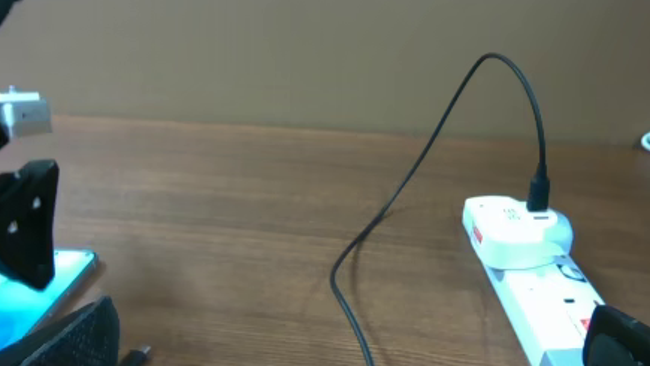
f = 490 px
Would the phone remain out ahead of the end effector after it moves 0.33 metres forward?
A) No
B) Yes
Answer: A
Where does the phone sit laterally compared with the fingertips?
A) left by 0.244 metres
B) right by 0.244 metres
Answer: A
